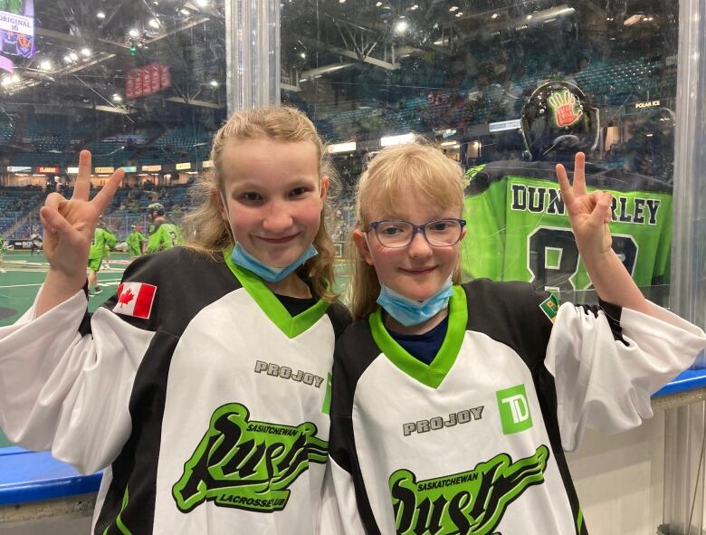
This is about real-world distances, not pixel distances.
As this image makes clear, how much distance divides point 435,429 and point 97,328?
561mm

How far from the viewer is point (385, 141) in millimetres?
1752

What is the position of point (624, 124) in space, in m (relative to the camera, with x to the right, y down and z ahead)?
(1.03, -0.54, 2.02)

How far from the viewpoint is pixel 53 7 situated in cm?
128

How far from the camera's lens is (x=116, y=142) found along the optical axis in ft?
4.48

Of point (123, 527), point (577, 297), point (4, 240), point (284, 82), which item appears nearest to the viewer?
point (123, 527)

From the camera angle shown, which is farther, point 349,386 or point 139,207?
point 139,207

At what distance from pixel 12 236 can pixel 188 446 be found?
0.79 meters

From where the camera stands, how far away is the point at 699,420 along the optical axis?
1.83 meters

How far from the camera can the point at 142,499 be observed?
2.61 feet

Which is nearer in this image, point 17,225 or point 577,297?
point 17,225

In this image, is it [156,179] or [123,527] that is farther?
[156,179]

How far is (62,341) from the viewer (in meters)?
0.81

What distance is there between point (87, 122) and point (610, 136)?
178 centimetres

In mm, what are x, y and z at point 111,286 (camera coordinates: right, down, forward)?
(-541, 43, 1193)

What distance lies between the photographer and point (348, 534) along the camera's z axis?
0.87 metres

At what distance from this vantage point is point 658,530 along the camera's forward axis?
6.19ft

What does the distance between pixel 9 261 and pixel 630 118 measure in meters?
2.09

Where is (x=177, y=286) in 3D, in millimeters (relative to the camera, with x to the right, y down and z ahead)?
(-288, 31, 875)

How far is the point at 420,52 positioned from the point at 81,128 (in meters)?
1.13

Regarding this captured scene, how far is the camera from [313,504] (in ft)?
2.92

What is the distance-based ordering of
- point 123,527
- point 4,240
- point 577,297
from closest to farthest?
point 123,527 < point 4,240 < point 577,297

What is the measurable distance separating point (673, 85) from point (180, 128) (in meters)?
1.75
